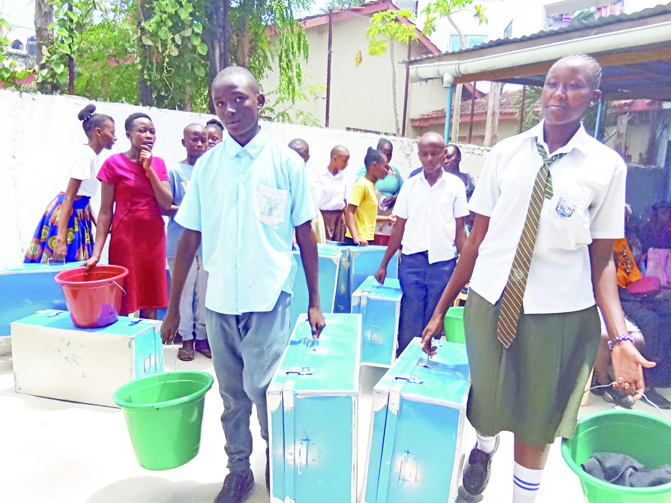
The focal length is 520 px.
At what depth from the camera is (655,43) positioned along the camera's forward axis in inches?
171

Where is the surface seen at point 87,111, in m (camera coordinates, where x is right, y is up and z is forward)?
(-1.90, 1.07, 3.95)

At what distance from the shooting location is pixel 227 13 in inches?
244

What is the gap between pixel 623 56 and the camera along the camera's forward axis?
15.8 feet

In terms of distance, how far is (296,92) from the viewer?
727 centimetres

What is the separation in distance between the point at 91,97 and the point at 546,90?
5.28m

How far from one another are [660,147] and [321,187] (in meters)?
6.64

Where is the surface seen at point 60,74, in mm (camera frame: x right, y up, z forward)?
(-2643, 1708, 4969)

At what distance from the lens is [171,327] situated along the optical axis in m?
2.39

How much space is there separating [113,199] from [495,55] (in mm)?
4214

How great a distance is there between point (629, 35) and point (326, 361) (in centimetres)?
391

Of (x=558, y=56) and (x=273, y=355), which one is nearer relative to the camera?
(x=273, y=355)

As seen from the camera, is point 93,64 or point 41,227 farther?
point 93,64

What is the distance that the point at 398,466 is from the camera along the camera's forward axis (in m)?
2.11

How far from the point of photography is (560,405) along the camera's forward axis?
1.97 meters

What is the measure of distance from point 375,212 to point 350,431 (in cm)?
320

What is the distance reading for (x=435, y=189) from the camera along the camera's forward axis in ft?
11.6

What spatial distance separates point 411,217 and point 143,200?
1.90m

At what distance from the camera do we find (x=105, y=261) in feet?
13.4

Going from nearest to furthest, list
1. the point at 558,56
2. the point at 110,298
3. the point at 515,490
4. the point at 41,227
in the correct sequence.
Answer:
the point at 515,490 < the point at 110,298 < the point at 41,227 < the point at 558,56

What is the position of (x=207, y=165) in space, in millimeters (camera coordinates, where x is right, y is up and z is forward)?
(-556, 376, 2246)

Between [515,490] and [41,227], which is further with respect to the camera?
[41,227]

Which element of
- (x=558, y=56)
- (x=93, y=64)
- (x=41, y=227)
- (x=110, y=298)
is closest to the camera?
(x=110, y=298)
